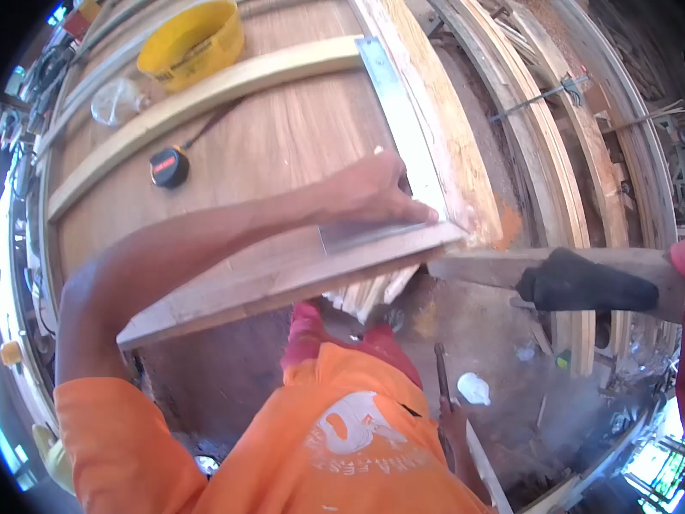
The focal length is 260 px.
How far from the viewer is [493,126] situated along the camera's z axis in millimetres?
1449

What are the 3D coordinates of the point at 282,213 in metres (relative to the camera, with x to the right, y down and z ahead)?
(-0.047, -0.034, 0.202)

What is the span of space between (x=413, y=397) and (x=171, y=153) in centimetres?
58.5

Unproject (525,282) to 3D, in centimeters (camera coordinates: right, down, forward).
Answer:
(39.2, 4.9, 46.5)

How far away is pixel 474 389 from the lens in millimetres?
1317

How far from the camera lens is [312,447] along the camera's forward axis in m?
0.22

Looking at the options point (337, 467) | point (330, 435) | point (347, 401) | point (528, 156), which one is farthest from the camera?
point (528, 156)

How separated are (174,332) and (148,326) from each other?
0.169 feet

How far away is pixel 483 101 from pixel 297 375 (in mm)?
2025

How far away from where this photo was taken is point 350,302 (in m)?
1.17

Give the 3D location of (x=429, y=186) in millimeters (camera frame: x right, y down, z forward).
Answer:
(105, -87, 300)

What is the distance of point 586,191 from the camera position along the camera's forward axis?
3.994 feet

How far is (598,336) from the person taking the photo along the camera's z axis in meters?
1.33

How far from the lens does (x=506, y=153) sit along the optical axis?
4.685 feet

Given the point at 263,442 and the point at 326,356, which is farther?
the point at 326,356

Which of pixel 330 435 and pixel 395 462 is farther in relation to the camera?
pixel 330 435

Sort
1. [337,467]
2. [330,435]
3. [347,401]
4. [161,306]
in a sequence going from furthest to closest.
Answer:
1. [347,401]
2. [161,306]
3. [330,435]
4. [337,467]

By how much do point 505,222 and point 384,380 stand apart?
1.48 meters

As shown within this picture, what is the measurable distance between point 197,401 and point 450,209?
1.94 m

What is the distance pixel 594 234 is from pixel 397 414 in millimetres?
1991

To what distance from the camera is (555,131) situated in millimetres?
938

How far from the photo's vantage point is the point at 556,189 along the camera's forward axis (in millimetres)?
1015

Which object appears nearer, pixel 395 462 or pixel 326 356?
pixel 395 462
